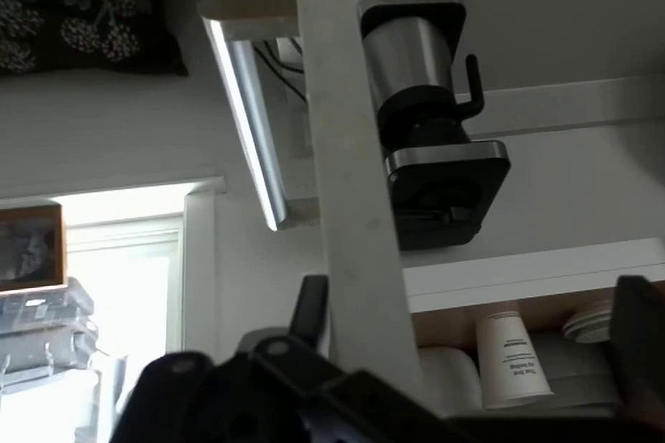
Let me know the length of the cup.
~10.0 cm
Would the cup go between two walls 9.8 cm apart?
yes
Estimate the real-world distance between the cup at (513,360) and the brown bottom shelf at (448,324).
~8.1 cm
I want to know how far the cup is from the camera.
~56.9 cm
